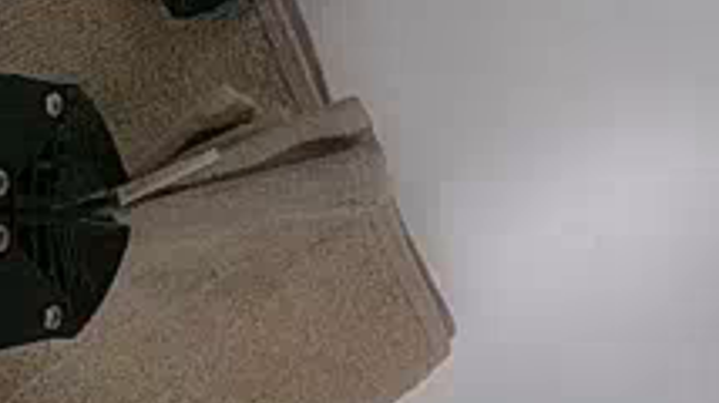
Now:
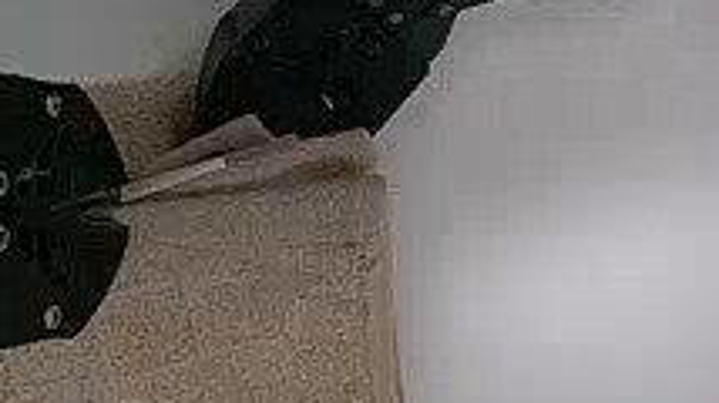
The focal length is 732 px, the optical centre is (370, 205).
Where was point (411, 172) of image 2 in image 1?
[352, 1]
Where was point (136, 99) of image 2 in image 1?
out of view
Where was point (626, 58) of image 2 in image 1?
out of view
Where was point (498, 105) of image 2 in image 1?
out of view
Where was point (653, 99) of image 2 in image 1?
out of view
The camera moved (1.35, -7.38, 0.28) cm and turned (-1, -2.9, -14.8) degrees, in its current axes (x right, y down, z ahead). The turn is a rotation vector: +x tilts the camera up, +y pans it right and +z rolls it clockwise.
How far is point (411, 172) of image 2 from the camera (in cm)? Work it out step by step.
Same point in image 1: (352, 1)
Lens distortion: small
Corrected for the turn = (352, 1) rotated by (1, 2.9, 14.8) degrees = (443, -6)
Parallax in y = -6 - 172 = -178 px
Pixels from centre = -6 - 205 = -211 px
Depth = (focal length × move down - pixels from centre × move ahead) / parallax = (732 × (-7.38) - (-211) × 0.28) / (-178) = (-5402.16 - (-59.08)) / (-178) = -5343.08 / (-178) = 30.0 cm
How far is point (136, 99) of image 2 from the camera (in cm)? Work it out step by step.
Same point in image 1: out of view, so can't triangulate
Depth ≈ 24.8 cm
